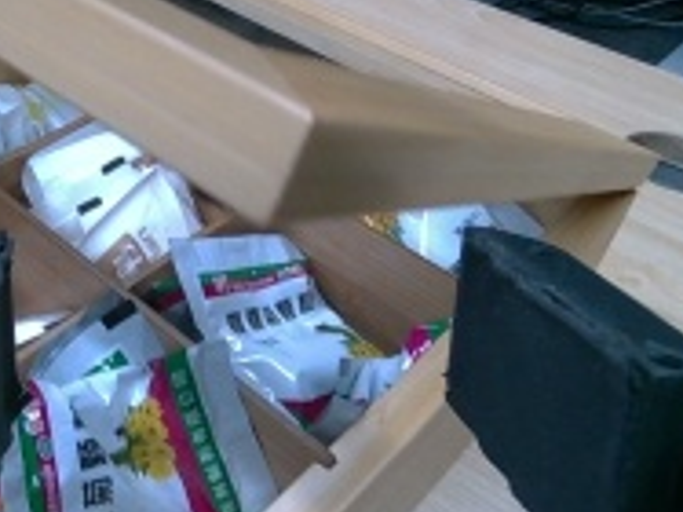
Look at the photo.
[INFO] the point at (195, 195) range from camera: 280 mm
[INFO] depth to the point at (407, 462): 206 mm
[INFO] 3D dist the point at (670, 367) to the point at (407, 462): 136 mm
[INFO] camera-to-point at (60, 261) distance: 219 mm
